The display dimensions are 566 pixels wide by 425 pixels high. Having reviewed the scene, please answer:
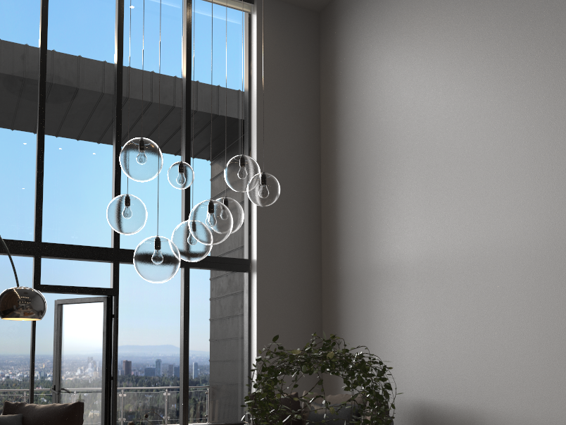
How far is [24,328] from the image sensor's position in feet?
21.2

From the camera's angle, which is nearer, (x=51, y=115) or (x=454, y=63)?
(x=454, y=63)

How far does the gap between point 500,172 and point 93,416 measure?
4.99m

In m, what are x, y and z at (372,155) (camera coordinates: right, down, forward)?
(1.04, -0.65, 7.45)

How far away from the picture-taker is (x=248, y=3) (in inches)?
335

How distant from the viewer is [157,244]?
119 inches

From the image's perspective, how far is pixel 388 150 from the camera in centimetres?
719

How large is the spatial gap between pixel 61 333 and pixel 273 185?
484 centimetres

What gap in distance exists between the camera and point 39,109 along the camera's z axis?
275 inches

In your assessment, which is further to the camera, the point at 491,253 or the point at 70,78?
the point at 70,78

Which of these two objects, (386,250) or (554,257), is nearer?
(554,257)

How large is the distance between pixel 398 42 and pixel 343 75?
1064 mm

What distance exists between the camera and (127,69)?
7705 mm

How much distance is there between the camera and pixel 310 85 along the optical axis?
28.3ft

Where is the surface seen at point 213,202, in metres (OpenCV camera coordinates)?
(-0.36, -0.05, 3.25)

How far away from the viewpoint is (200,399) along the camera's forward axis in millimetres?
7209

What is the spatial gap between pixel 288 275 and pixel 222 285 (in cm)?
87

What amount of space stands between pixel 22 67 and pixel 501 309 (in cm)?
567

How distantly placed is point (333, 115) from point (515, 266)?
365 cm

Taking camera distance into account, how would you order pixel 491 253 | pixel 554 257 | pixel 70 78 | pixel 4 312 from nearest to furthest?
1. pixel 4 312
2. pixel 554 257
3. pixel 491 253
4. pixel 70 78

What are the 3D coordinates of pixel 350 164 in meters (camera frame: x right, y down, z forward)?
(0.82, -0.57, 7.84)

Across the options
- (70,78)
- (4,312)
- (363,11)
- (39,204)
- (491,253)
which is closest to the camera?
(4,312)

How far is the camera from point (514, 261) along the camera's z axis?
5404 millimetres
